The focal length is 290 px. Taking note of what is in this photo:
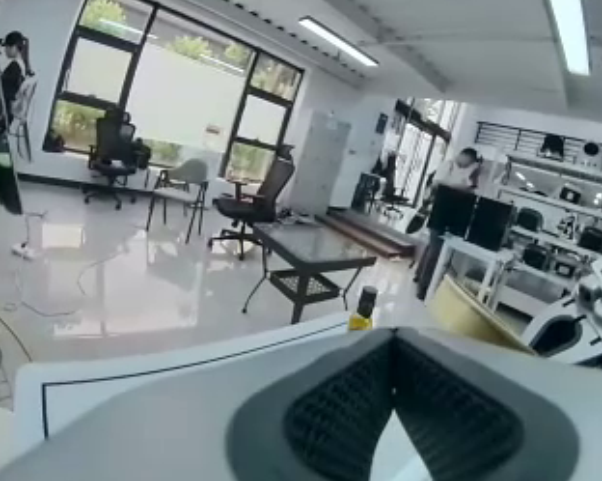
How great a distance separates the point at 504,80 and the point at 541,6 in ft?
5.842

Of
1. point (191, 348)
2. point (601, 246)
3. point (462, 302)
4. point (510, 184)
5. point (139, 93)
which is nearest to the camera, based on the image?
point (462, 302)

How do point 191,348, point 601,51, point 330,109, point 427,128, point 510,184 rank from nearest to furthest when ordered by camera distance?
point 191,348 → point 601,51 → point 510,184 → point 427,128 → point 330,109

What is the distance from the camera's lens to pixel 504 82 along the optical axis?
2.811 metres

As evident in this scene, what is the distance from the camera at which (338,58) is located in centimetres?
423.3

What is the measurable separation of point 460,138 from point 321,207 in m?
2.654

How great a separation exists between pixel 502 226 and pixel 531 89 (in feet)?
7.230

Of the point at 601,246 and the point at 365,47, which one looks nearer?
the point at 601,246

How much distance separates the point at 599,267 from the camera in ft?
0.662

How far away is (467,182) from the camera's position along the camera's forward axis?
2916 mm

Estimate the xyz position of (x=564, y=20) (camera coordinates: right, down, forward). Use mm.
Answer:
(1545, -1341, 971)

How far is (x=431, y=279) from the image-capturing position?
3.073 m

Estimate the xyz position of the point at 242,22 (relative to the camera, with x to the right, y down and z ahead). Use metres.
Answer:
(-0.980, -2.890, 3.417)

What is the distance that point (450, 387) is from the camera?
0.076m

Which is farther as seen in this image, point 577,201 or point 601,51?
point 577,201

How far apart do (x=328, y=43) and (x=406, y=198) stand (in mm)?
2765

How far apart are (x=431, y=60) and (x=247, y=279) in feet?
11.344

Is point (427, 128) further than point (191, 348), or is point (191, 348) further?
point (427, 128)

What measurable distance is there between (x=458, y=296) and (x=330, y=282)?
1841mm

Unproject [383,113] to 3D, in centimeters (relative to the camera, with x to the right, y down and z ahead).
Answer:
(136.7, -223.8, 464.2)

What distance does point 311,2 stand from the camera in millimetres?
2711

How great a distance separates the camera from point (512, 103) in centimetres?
288.2

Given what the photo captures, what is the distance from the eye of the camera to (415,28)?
2.457 metres
